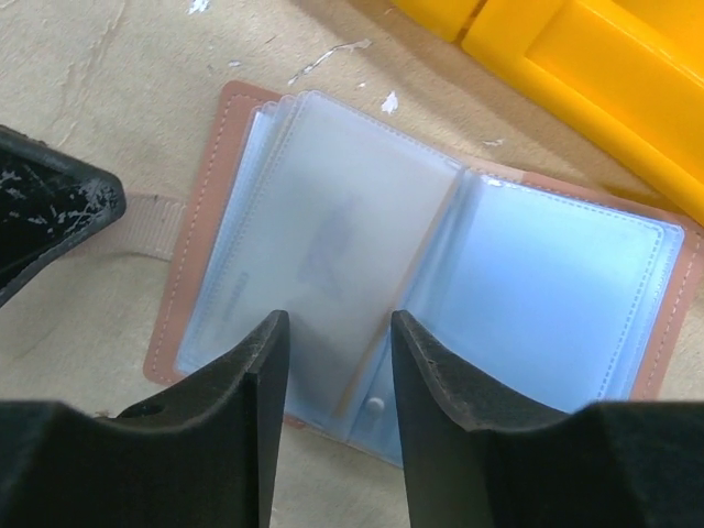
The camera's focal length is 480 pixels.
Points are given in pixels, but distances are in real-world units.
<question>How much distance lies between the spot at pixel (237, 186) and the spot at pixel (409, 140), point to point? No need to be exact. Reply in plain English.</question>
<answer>~59mm</answer>
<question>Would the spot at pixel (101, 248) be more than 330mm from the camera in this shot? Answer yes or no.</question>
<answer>no</answer>
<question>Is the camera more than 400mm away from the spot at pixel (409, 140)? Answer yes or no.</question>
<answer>no</answer>
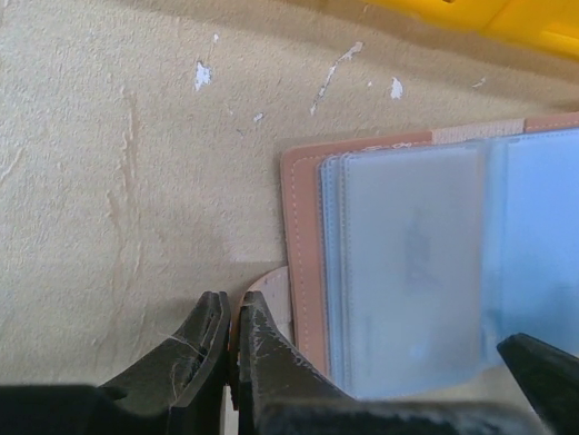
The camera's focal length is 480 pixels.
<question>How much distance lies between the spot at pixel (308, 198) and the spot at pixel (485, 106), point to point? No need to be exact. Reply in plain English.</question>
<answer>~82mm</answer>
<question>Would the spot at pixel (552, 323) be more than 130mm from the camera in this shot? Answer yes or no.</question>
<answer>yes</answer>
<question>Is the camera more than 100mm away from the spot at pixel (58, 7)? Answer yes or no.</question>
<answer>yes</answer>
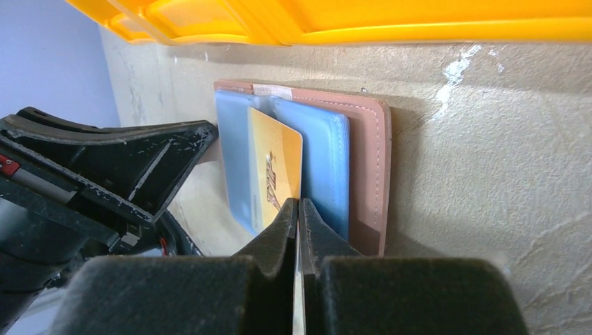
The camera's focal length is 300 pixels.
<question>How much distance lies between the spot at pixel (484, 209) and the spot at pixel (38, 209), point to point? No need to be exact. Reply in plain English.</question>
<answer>~217mm</answer>
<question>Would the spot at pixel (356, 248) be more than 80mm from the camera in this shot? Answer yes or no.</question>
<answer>yes</answer>
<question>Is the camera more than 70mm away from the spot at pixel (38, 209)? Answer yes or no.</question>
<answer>yes</answer>
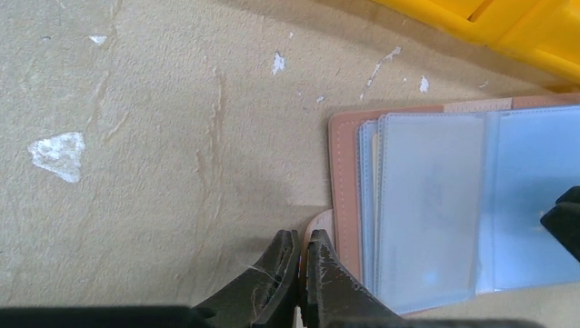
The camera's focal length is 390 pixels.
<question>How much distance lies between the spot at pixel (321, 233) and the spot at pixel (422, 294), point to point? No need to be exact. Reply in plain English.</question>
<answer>~83mm</answer>
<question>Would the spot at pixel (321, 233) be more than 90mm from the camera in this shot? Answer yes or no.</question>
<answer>yes</answer>
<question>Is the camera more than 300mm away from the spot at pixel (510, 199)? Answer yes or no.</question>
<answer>no</answer>
